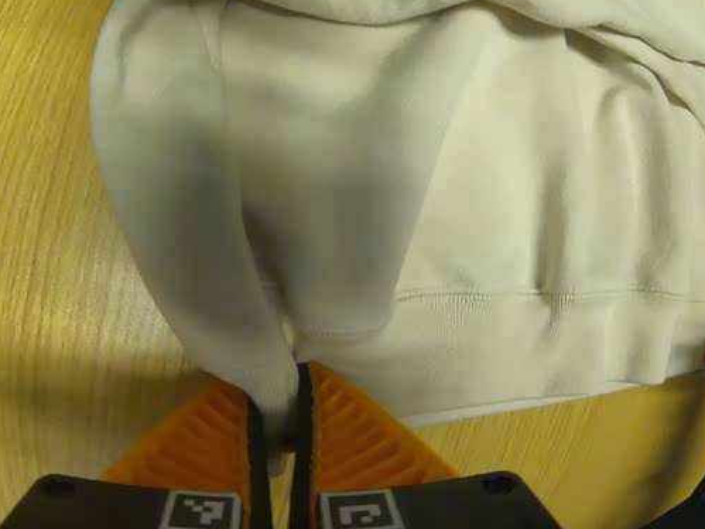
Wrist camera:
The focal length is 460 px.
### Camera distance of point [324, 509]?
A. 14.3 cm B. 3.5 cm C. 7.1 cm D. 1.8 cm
C.

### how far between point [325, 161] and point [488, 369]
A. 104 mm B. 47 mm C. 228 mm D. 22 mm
A.

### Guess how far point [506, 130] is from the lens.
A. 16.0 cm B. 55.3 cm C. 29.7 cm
A.

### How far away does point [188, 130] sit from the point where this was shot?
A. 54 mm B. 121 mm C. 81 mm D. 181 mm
B.

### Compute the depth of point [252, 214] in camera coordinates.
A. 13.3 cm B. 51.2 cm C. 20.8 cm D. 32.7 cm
A.

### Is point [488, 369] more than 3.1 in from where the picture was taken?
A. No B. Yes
B.

